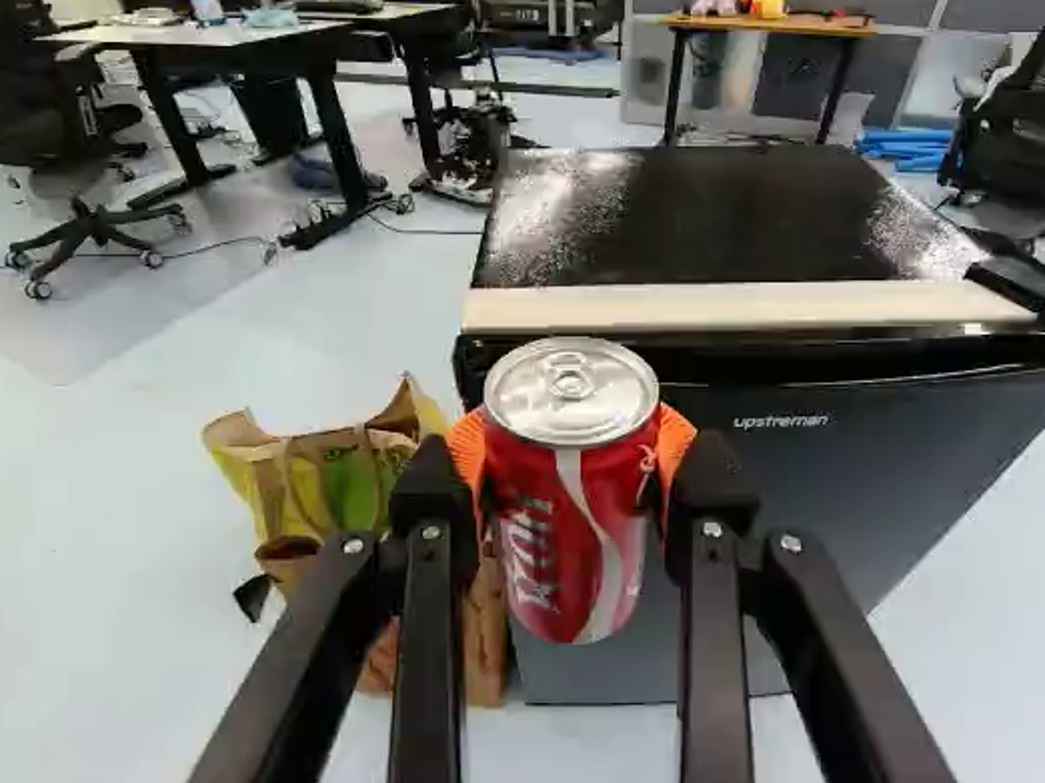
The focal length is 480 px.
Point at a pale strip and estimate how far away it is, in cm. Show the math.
Position in the image: (749, 307)
Opposite edges: (461, 312), (1013, 303)
Size in the image = √((1013 − 461)² + (312 − 303)²) = 552 px
Real size ≈ 42.3 cm
Distance from the camera = focal length × real size ÷ size in the image = 480 × 42.3 ÷ 552 = 36.8 cm
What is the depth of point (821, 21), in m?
2.442
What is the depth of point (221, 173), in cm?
276.7
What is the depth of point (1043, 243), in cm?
203.9
